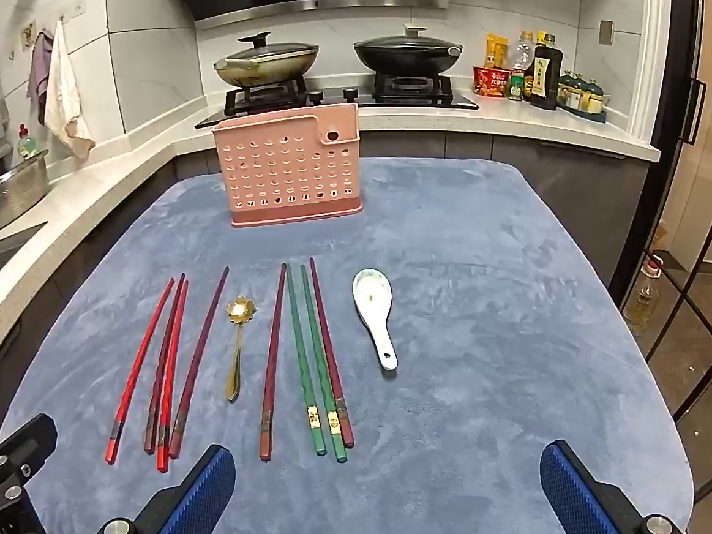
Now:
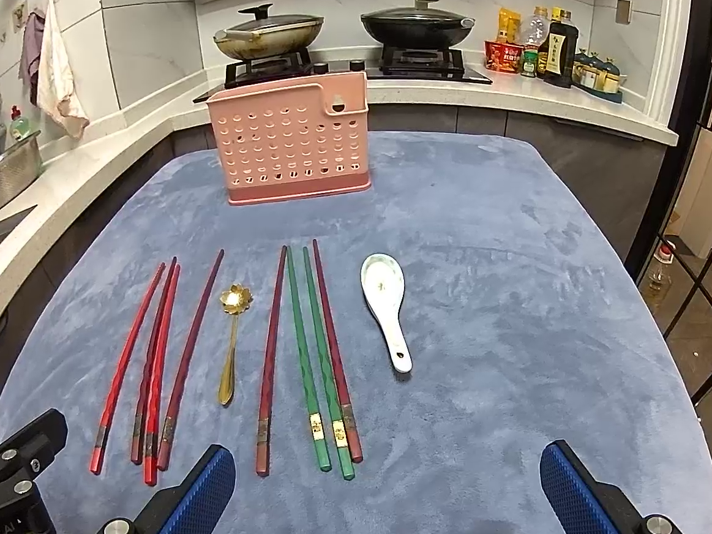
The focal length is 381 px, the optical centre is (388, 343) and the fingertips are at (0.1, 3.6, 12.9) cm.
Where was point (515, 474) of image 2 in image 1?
[489, 457]
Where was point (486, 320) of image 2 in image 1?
[464, 326]
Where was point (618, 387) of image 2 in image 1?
[586, 382]
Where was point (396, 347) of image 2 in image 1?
[383, 348]
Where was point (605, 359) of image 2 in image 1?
[574, 358]
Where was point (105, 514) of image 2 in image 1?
[117, 500]
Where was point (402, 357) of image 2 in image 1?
[389, 357]
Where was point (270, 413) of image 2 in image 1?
[272, 406]
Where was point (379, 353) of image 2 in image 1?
[369, 356]
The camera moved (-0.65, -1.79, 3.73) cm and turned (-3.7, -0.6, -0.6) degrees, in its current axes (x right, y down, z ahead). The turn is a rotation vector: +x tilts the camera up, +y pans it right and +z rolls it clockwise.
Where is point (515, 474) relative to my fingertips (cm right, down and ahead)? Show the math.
In image 1: (489, 457)
Lens distortion: too large to triangulate
Estimated depth: about 21.8 cm
Right of the camera: about 7.9 cm
Down from the camera: about 8.2 cm
From the fingertips = (right, down, depth) - fingertips = (7.9, 8.2, 21.8) - (0.1, 3.6, 12.9) = (7.8, 4.6, 8.9) cm
Is that point where the fingertips would close? no
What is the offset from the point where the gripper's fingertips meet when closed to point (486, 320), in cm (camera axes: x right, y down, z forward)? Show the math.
In image 1: (464, 326)
Lens distortion: small
Without the rotation = (464, 326) rotated by (3.7, 0.6, 0.6) degrees = (469, 302)
Parallax in y = 302 - 320 = -18 px
Pixels from centre = 302 - 343 = -41 px
Depth = (focal length * move down - pixels from centre * move ahead) / parallax = (381 * (-1.79) - (-41) * 3.73) / (-18) = (-681.99 - (-152.93)) / (-18) = -529.06 / (-18) = 29.4 cm
Right of the camera = (x - centre x) * depth / focal length = (486 - 388) * 29.4 / 381 = 7.6 cm
Down from the camera = (y - centre y) * depth / focal length = (320 - 343) * 29.4 / 381 = -1.8 cm
From the fingertips = (right, down, depth) - fingertips = (7.6, -1.8, 29.4) - (0.1, 3.6, 12.9) = (7.5, -5.4, 16.5) cm
Is that point where the fingertips would close? no
